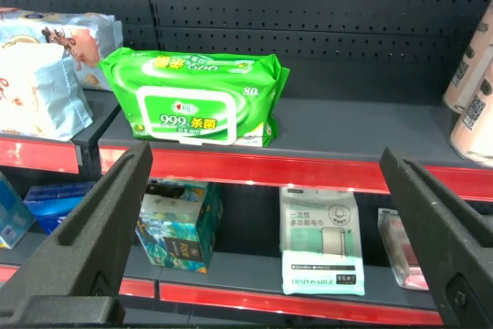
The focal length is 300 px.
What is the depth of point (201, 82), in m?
0.323
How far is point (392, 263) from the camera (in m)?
0.693
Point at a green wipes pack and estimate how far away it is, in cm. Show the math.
Position in the image: (195, 96)
Edge pixels: (190, 142), (194, 53)
Apparent size = sqrt((194 - 190)**2 + (142 - 53)**2) = 89 px
True size ~ 10.4 cm
Depth = focal length * true size / apparent size = 300 * 10.4 / 89 = 35.1 cm
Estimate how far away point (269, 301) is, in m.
0.636
